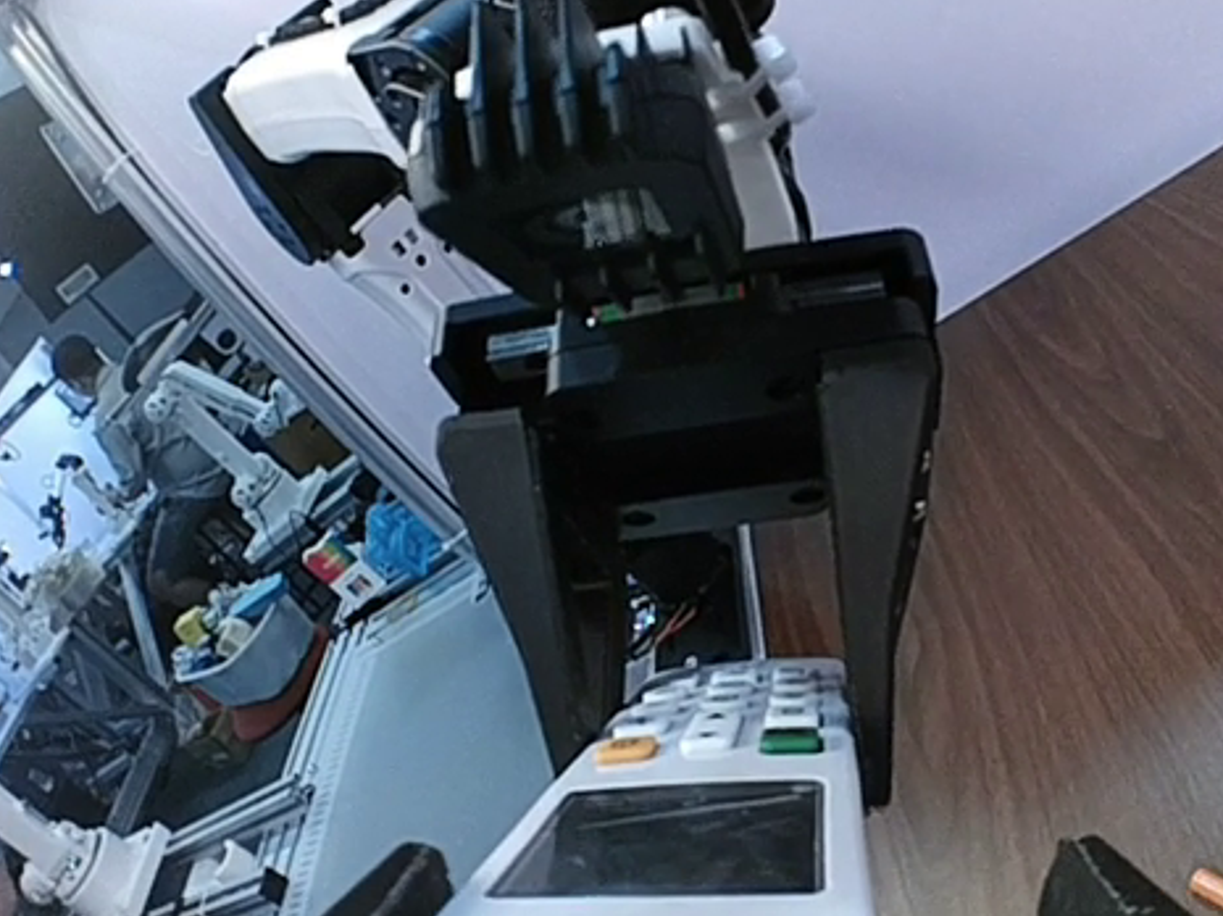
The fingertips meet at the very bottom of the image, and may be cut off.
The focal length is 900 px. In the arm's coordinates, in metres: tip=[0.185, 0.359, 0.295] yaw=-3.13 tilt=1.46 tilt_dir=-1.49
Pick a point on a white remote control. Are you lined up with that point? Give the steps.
White remote control: pixel (674, 906)
Going straight down, the gripper lands at: (750, 899)
Error right in the picture ≈ 0.001 m
Error up in the picture ≈ -0.008 m
Picture right, in the arm's axes = (cos(yaw), sin(yaw)) = (cos(-3.13), sin(-3.13)) = (-1.000, -0.012)
Picture up, in the arm's axes = (-sin(yaw), cos(yaw)) = (0.012, -1.000)
Move = error right × picture right + error up × picture up = 0.001 × (-1.000, -0.012) + (-0.008) × (0.012, -1.000) = (-0.001, 0.008) m
Target = tip + move = (0.185, 0.359) + (-0.001, 0.008) = (0.184, 0.367) m
Length of the move = √((-0.001)² + 0.008²) = 0.008 m
Lined up (within 0.02 m)? 0.008 < 0.02, so yes
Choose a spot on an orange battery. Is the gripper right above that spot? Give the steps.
Orange battery: pixel (1211, 888)
Going straight down, the gripper lands at: (750, 899)
Error right in the picture ≈ 0.038 m
Error up in the picture ≈ 0.096 m
Picture right, in the arm's axes = (cos(yaw), sin(yaw)) = (cos(-3.13), sin(-3.13)) = (-1.000, -0.012)
Picture up, in the arm's axes = (-sin(yaw), cos(yaw)) = (0.012, -1.000)
Move = error right × picture right + error up × picture up = 0.038 × (-1.000, -0.012) + 0.096 × (0.012, -1.000) = (-0.037, -0.096) m
Target = tip + move = (0.185, 0.359) + (-0.037, -0.096) = (0.148, 0.263) m
Length of the move = √((-0.037)² + (-0.096)²) = 0.103 m
Lined up (within 0.02 m)? 0.103 ≥ 0.02, so no
